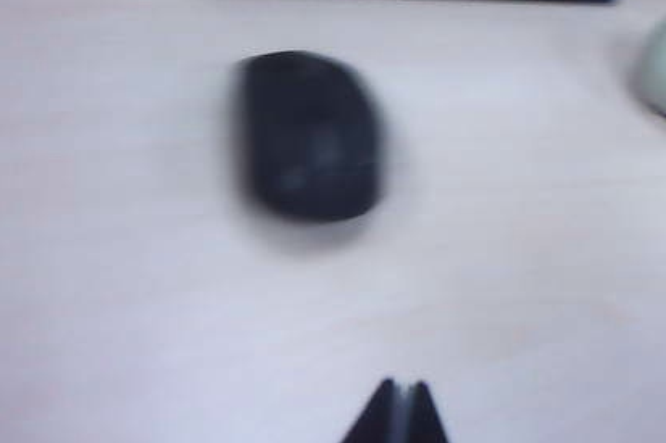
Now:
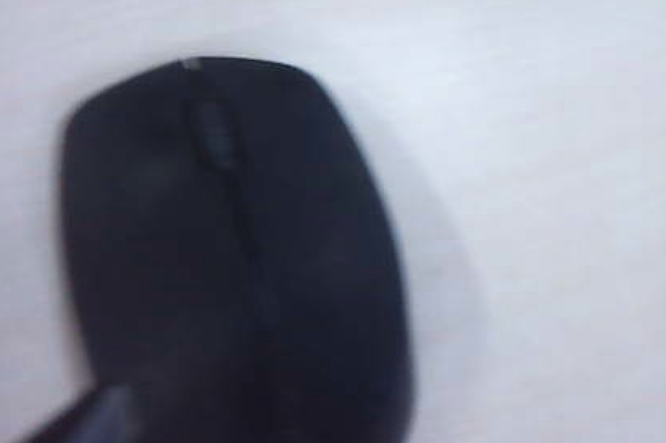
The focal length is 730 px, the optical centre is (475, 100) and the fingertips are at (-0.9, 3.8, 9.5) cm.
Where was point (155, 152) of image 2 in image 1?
[283, 71]
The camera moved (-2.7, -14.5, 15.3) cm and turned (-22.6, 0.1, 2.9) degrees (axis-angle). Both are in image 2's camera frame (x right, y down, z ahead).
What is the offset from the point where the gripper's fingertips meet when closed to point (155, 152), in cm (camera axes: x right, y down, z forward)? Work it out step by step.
In image 1: (283, 71)
Lens distortion: small
Corrected for the turn = (283, 71) rotated by (22.6, -0.1, -2.9) degrees = (253, -227)
Shift in y = -227 − 152 = -379 px
Pixels from centre = -227 − 100 = -327 px
Depth = (focal length × move down − pixels from centre × move ahead) / shift = (730 × (-14.5) − (-327) × 15.3) / (-379) = (-10585 − (-5003.1)) / (-379) = -5581.9 / (-379) = 14.7 cm
Right of the camera = (x − centre x) × depth / focal length = (155 − 475) × 14.7 / 730 = -6.4 cm
Down from the camera = (y − centre y) × depth / focal length = (152 − 100) × 14.7 / 730 = 1.0 cm
Offset = (right, down, depth) − fingertips = (-6.4, 1.0, 14.7) − (-0.9, 3.8, 9.5) = (-5.5, -2.8, 5.2) cm
Between the fingers? no
